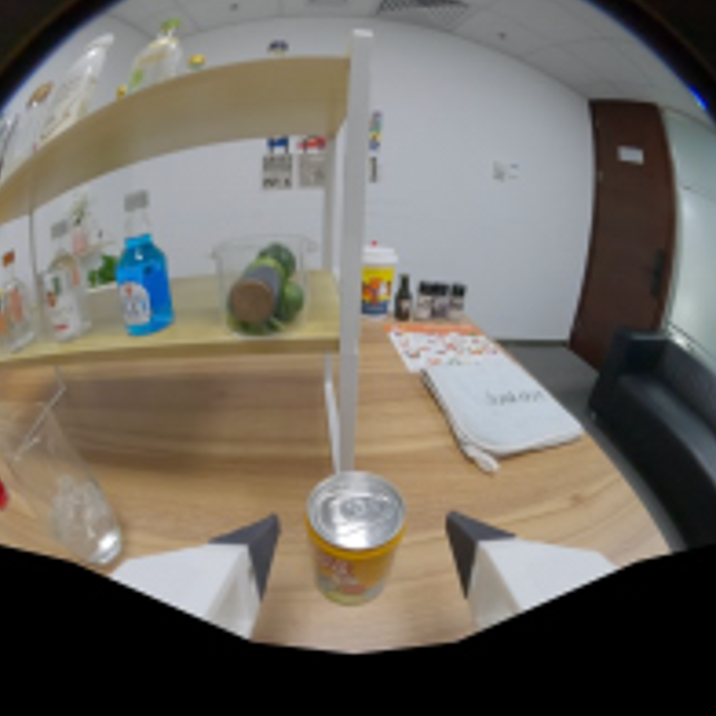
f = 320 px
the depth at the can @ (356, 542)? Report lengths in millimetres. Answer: 137 mm
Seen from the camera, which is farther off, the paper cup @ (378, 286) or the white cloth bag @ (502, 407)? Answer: The paper cup
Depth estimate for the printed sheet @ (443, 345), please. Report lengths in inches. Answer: 22.6 in
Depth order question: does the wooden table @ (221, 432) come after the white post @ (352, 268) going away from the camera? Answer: Yes
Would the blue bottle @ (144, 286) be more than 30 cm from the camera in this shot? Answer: No
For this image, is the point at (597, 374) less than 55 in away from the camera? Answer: No
